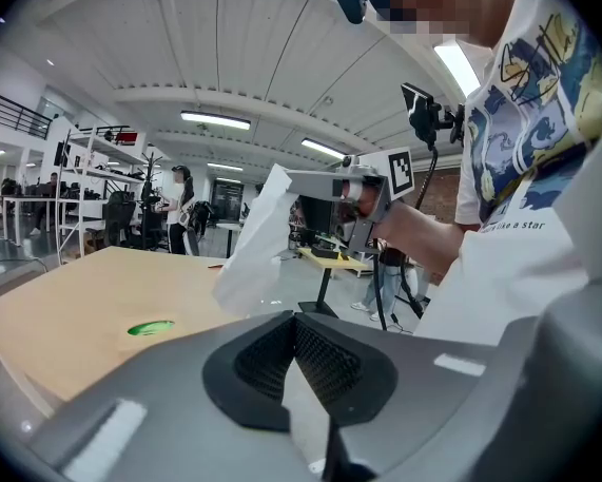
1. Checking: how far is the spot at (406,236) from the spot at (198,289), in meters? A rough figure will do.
0.74
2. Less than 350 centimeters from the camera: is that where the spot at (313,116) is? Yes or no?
yes
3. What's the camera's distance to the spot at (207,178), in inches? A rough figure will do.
183
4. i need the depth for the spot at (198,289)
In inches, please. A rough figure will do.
23
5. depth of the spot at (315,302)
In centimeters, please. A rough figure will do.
201
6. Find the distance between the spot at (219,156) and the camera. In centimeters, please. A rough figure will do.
434
